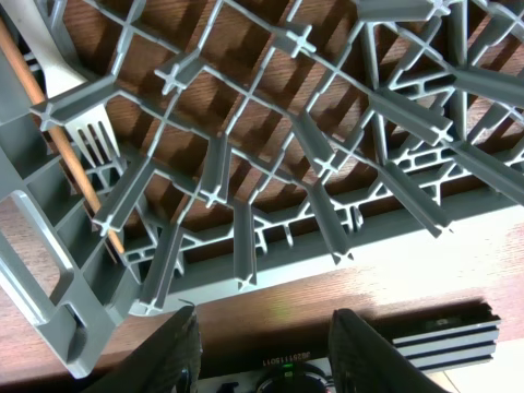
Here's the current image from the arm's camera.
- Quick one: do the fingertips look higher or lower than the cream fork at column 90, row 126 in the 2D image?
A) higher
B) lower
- B
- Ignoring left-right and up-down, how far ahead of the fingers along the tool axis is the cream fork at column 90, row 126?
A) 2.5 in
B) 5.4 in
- B
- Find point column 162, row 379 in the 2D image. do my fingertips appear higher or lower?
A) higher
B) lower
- A
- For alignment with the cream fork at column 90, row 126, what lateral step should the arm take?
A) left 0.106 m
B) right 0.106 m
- A
